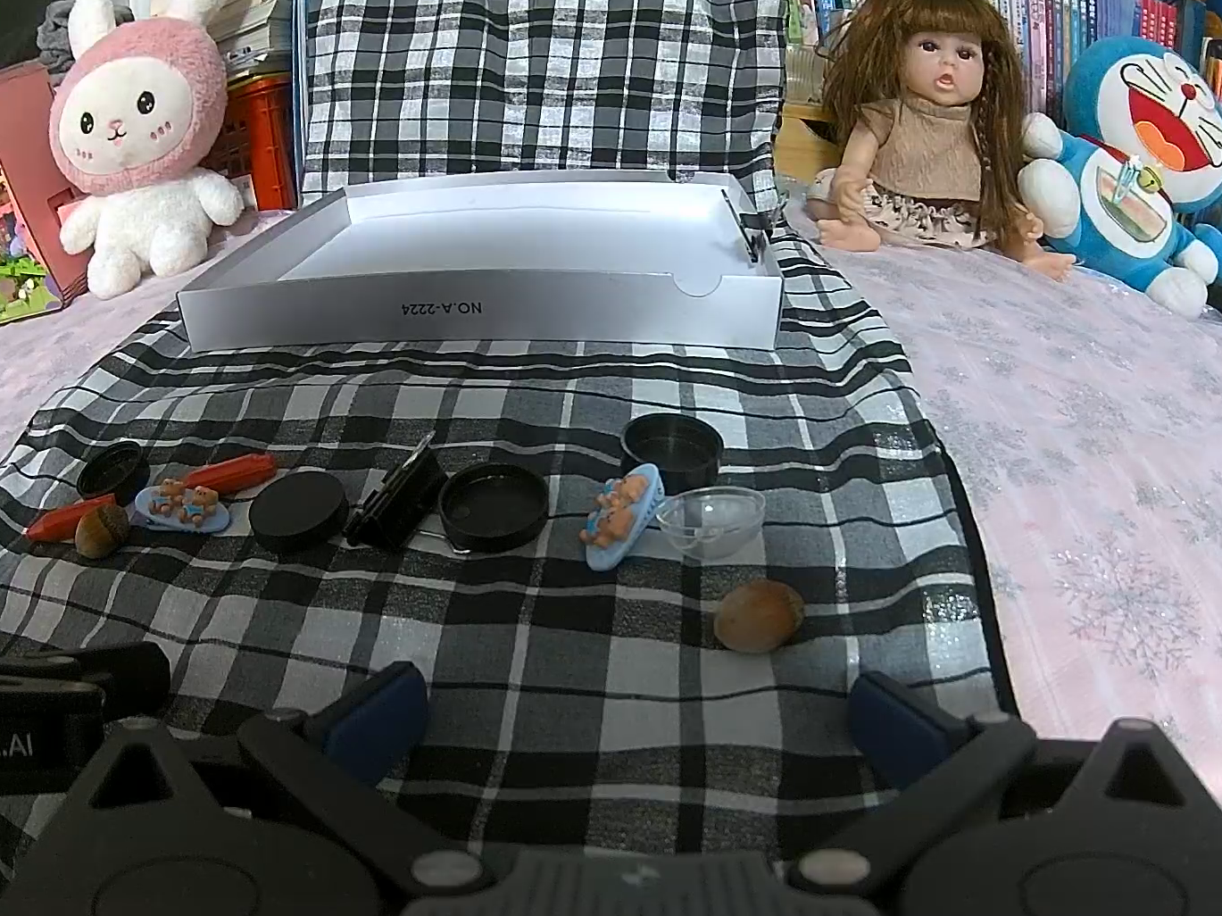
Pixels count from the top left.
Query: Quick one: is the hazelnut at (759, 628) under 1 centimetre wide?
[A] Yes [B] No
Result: B
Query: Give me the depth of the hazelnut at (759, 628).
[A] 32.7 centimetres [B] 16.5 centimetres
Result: B
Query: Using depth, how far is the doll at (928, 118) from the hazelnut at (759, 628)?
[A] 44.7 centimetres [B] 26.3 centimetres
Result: A
